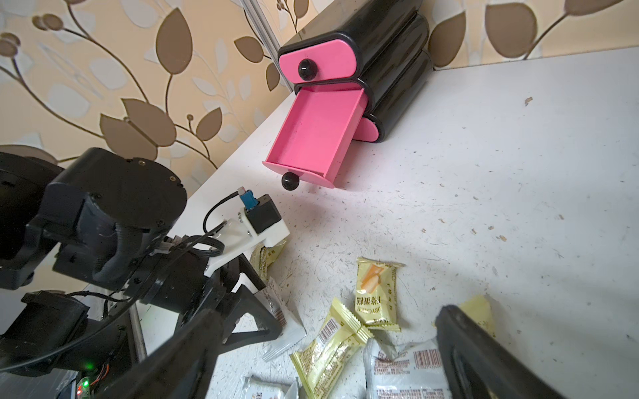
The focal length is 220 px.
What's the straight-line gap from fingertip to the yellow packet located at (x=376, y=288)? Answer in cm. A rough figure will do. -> About 16 centimetres.
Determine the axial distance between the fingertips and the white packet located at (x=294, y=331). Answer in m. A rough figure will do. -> That'd be 0.11 metres.
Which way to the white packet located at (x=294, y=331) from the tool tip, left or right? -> Looks like left.
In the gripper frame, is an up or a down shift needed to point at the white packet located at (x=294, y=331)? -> Shift down.
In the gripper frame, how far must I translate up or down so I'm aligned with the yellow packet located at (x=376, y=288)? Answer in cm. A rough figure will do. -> It's 10 centimetres down in the gripper's frame.
